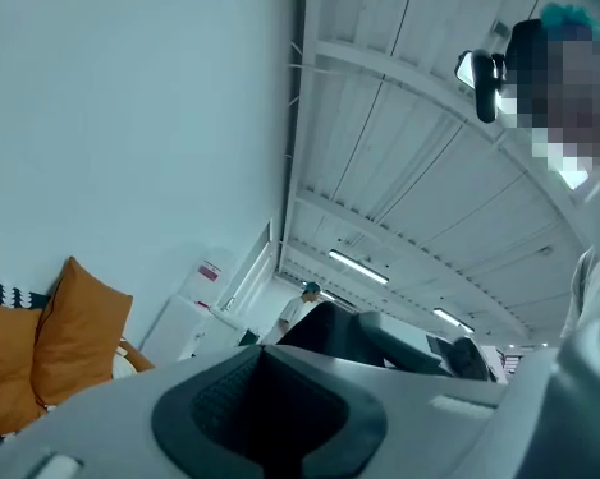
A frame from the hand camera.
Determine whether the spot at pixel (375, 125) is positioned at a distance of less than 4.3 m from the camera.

Yes

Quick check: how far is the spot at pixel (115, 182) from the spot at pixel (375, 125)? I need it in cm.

204.8 cm

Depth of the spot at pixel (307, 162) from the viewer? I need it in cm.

250.2 cm

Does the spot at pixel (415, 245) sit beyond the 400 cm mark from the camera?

No

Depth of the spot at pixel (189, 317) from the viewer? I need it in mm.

1144 mm

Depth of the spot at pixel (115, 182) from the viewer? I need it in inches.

20.4 in

